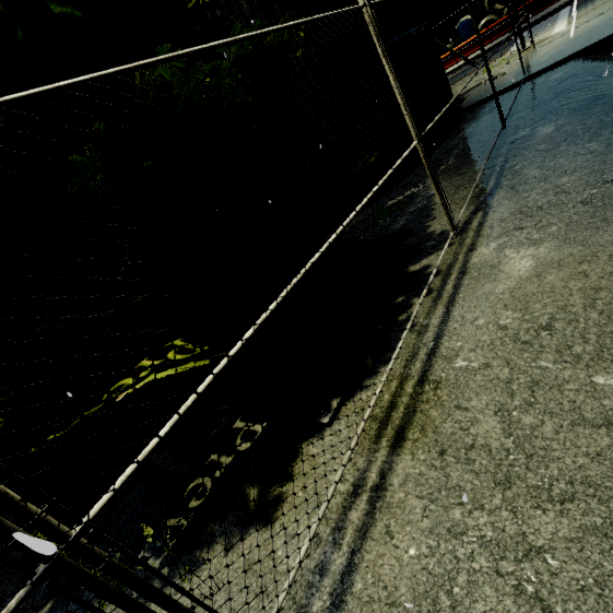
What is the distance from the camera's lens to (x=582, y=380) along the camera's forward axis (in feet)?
8.85

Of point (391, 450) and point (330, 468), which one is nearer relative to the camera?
point (391, 450)

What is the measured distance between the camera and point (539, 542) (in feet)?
6.43

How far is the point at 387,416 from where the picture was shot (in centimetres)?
311

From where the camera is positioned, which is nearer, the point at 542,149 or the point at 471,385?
the point at 471,385

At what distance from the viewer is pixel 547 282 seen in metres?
3.43

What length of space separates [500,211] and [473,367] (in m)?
3.08

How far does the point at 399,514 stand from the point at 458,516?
15.1 inches

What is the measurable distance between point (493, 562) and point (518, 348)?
5.70ft

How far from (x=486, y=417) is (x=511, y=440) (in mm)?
243

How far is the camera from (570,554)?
186 centimetres

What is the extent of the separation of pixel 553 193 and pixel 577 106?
3.95m

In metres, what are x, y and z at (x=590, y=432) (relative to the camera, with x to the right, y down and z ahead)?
(2.01, 0.89, 2.42)

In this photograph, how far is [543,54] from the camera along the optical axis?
12588 millimetres

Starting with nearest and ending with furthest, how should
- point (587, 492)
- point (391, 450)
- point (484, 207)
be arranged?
point (587, 492) → point (391, 450) → point (484, 207)

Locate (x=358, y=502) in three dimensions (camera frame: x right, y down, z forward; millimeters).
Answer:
(395, 1473, 2587)

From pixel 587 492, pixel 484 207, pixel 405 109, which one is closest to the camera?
pixel 587 492

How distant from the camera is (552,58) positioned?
36.6 ft

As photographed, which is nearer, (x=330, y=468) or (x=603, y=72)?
(x=330, y=468)

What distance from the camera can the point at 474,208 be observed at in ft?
18.5

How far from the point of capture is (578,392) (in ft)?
8.73

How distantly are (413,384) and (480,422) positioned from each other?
0.65m

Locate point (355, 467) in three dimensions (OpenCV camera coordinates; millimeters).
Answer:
(407, 1332, 2854)
